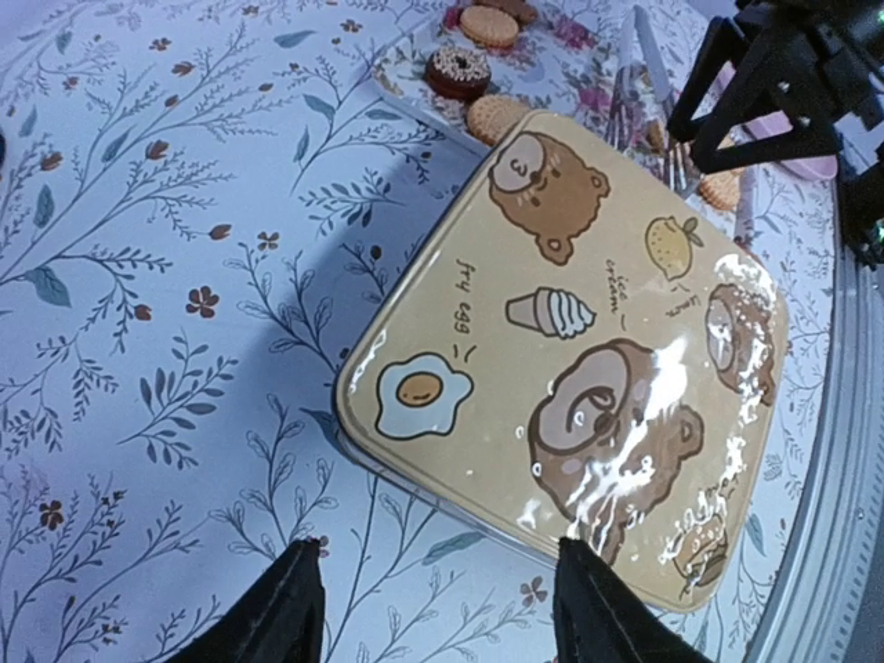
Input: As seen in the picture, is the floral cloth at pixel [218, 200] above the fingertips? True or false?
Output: true
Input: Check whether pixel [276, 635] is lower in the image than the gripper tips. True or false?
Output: true
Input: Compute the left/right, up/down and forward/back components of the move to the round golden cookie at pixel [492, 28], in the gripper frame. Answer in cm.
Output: 4.1 centimeters to the right, 16.0 centimeters up, 32.1 centimeters forward
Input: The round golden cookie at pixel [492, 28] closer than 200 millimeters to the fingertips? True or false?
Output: false
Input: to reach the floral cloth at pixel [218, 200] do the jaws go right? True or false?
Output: false
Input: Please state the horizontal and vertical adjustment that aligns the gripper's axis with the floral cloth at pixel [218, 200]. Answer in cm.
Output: 11.7 centimeters to the left, 4.9 centimeters up
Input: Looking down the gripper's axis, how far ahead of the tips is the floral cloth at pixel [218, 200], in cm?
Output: 16.9 centimeters
